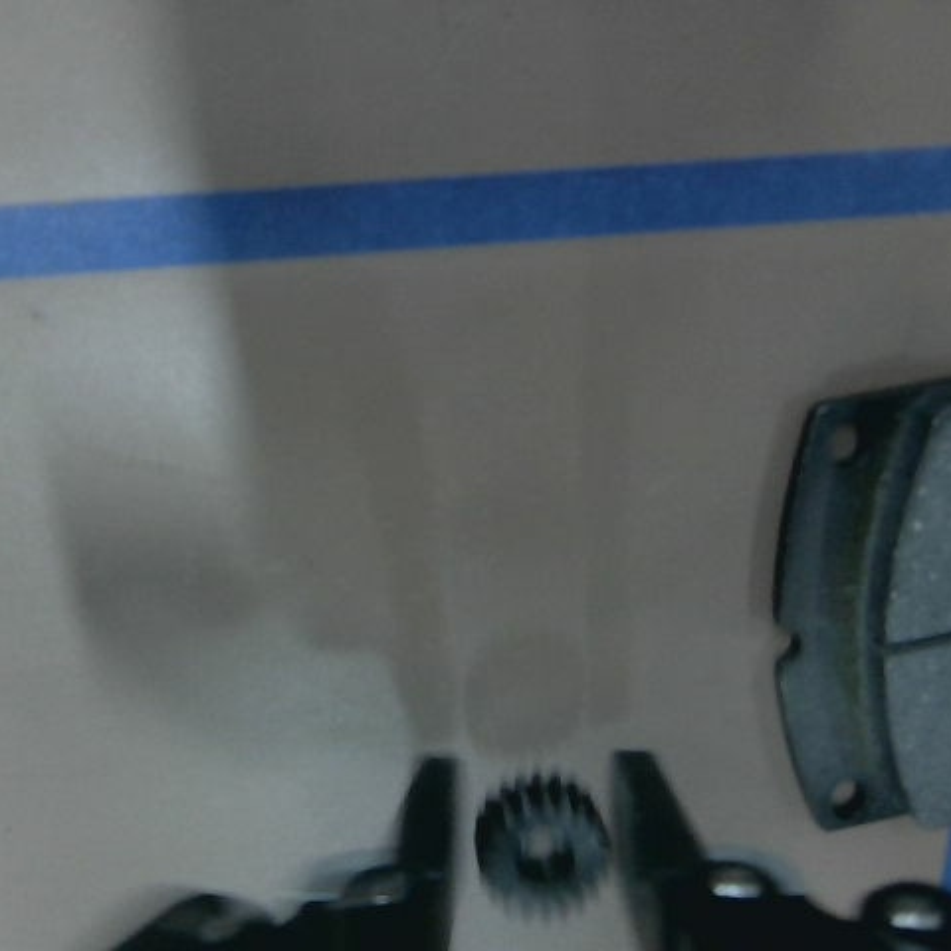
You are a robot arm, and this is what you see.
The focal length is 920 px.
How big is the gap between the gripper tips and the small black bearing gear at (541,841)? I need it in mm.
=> About 5 millimetres.
